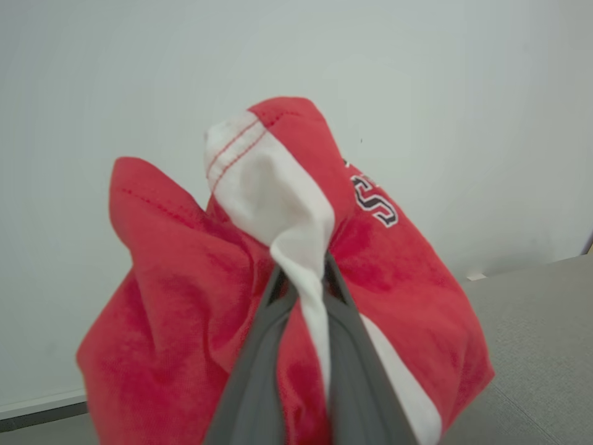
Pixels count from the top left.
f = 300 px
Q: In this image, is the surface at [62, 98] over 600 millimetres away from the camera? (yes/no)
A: no
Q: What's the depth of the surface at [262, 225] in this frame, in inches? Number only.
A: 4.0
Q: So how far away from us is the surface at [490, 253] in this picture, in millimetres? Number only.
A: 1048
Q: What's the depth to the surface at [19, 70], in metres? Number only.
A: 0.394
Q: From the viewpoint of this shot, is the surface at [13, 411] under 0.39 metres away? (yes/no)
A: no
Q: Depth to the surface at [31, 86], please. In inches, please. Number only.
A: 16.0
